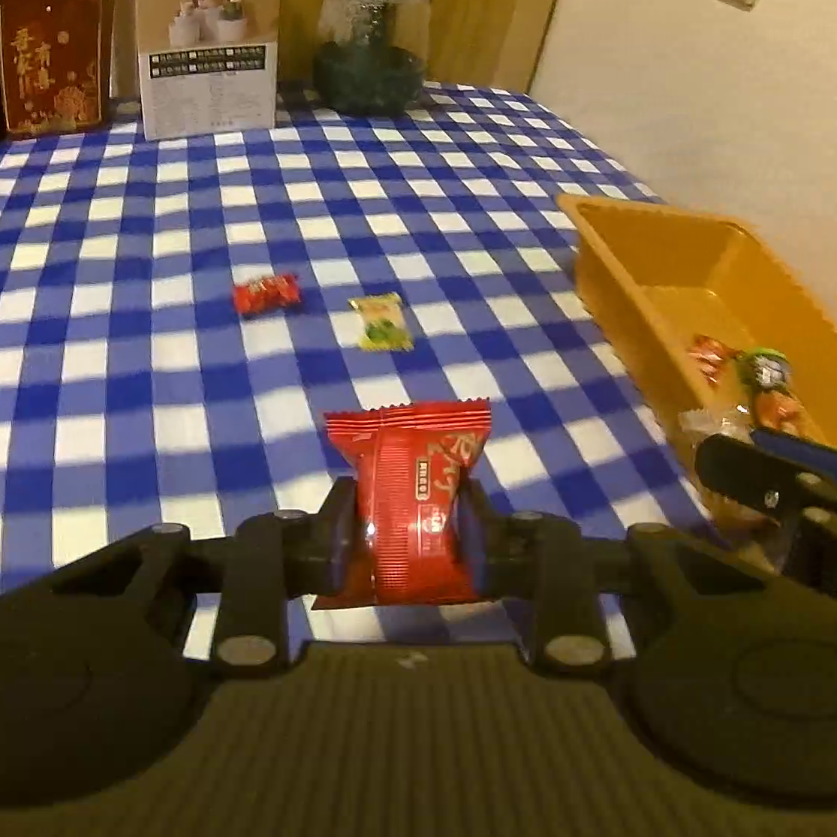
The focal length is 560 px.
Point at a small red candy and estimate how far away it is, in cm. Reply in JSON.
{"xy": [266, 294], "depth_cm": 33.2}
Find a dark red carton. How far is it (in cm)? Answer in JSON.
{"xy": [51, 67], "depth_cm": 40.6}
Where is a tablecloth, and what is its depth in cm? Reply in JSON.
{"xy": [51, 300], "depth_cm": 31.0}
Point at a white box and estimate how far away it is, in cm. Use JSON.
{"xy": [210, 37], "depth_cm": 43.0}
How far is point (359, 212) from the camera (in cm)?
43.8
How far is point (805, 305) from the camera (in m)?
0.372
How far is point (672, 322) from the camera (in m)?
0.411
